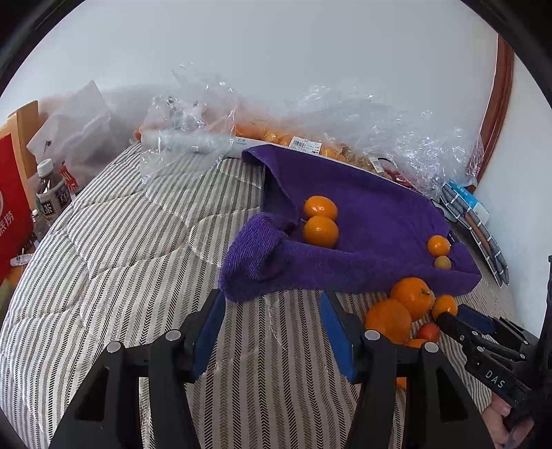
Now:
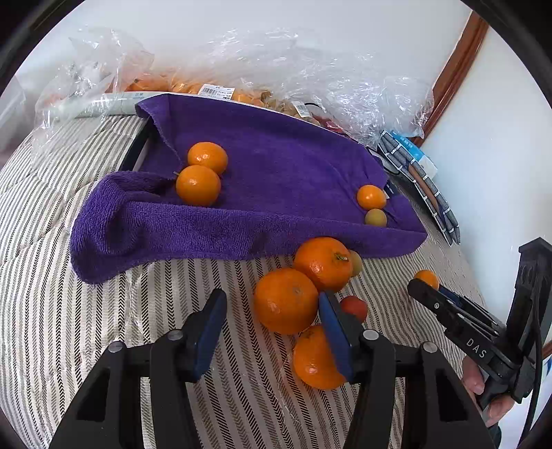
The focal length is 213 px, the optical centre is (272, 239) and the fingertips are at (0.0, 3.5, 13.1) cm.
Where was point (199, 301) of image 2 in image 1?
[325, 323]
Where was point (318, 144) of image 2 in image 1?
[393, 199]
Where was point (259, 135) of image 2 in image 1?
[348, 190]
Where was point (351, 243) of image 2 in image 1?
[428, 283]
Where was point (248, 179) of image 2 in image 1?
[348, 228]
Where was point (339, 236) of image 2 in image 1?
[421, 276]
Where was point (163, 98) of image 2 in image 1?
[268, 149]
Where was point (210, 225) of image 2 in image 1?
[335, 263]
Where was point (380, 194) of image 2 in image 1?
[445, 243]
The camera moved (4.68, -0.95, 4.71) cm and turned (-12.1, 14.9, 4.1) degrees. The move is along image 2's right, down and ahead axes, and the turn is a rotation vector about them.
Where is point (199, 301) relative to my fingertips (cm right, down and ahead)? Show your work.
Match in image 1: (325, 323)
Lens distortion: too large to triangulate
Depth ≈ 12.0 cm
Right of the camera ≈ -4.4 cm
Down from the camera ≈ 3.8 cm
From the fingertips = (right, down, depth) − fingertips = (-4.4, 3.8, 12.0) − (0.0, 3.5, 13.1) = (-4.4, 0.3, -1.1) cm
Between the fingers? maybe
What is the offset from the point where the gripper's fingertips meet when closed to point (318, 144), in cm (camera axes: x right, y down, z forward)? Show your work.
Match in image 1: (393, 199)
Lens distortion: too large to triangulate
Depth ≈ 30.4 cm
Right of the camera ≈ 7.1 cm
Down from the camera ≈ -14.8 cm
From the fingertips = (right, down, depth) − fingertips = (7.1, -14.8, 30.4) − (0.0, 3.5, 13.1) = (7.1, -18.3, 17.3) cm
Between the fingers? no
